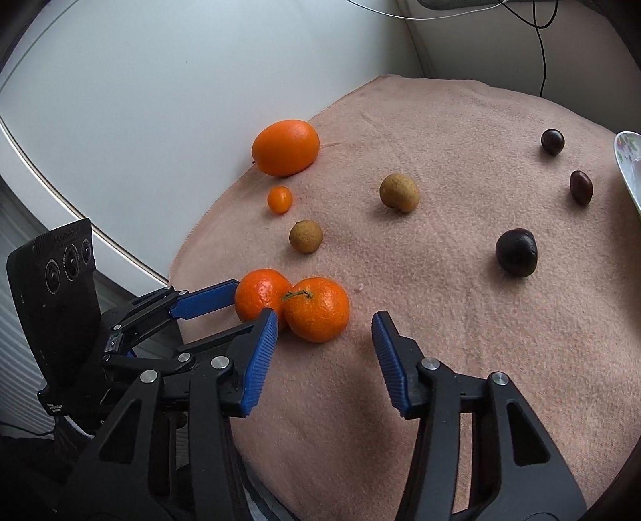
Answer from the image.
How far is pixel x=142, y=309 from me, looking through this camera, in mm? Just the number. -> 146
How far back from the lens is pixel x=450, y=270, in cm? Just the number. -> 13
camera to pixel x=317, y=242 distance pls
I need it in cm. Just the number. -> 18
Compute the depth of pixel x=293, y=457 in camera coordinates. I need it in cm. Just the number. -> 10
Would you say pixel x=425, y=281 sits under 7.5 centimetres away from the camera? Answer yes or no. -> no
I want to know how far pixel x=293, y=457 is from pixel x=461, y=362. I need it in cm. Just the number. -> 11
